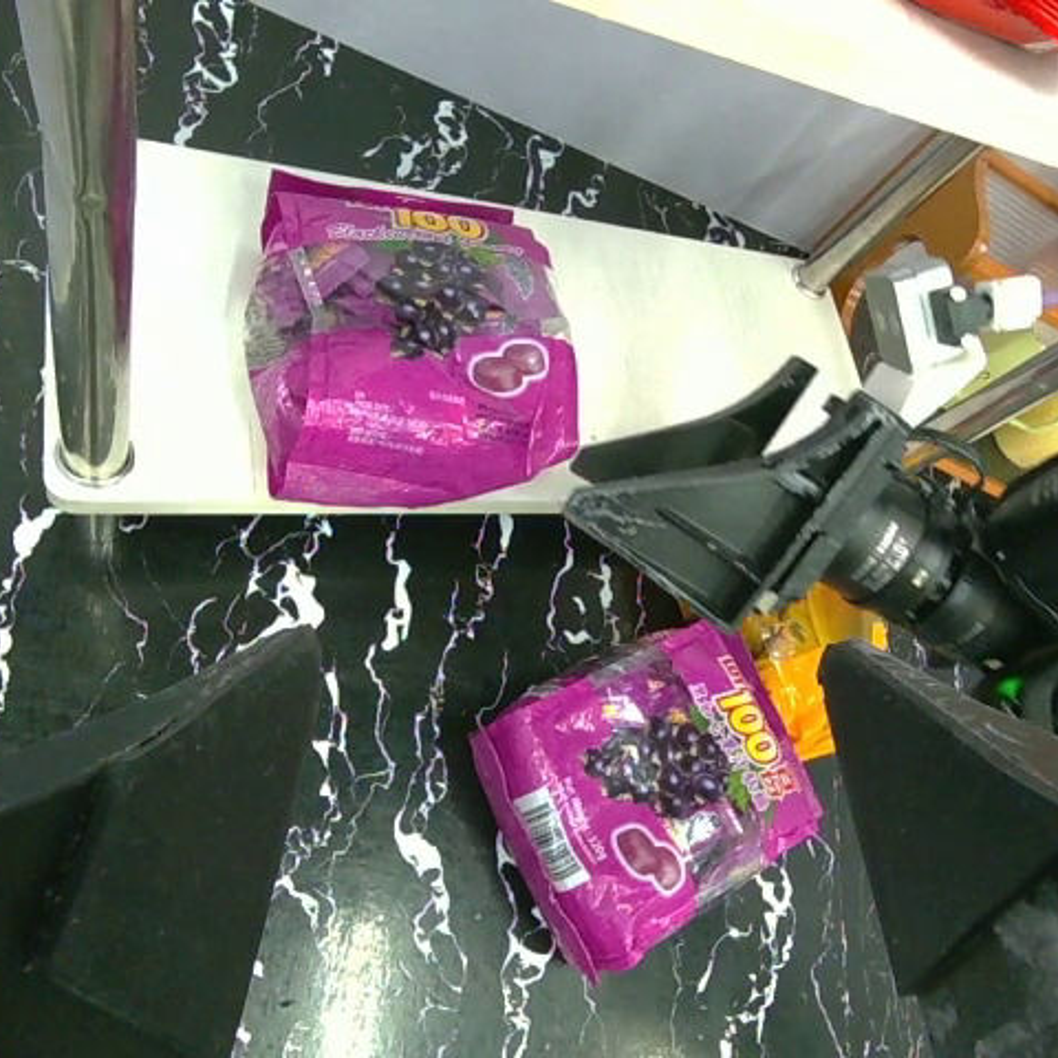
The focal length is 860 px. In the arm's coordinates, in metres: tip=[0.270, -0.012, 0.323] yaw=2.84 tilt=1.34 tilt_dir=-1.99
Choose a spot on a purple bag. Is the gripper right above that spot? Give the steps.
Purple bag: at (644, 781)
Going straight down, the gripper lands at: (287, 831)
Error right in the picture ≈ 0.156 m
Error up in the picture ≈ 0.027 m
Picture right, in the arm's axes = (cos(yaw), sin(yaw)) = (cos(2.84), sin(2.84)) = (-0.955, 0.297)
Picture up, in the arm's axes = (-sin(yaw), cos(yaw)) = (-0.297, -0.955)
Move = error right × picture right + error up × picture up = 0.156 × (-0.955, 0.297) + 0.027 × (-0.297, -0.955) = (-0.157, 0.021) m
New position = tip + move = (0.270, -0.012) + (-0.157, 0.021) = (0.113, 0.009) m
Length of the move = √((-0.157)² + 0.021²) = 0.158 m
Lined up (within 0.02 m)? 0.158 ≥ 0.02, so no
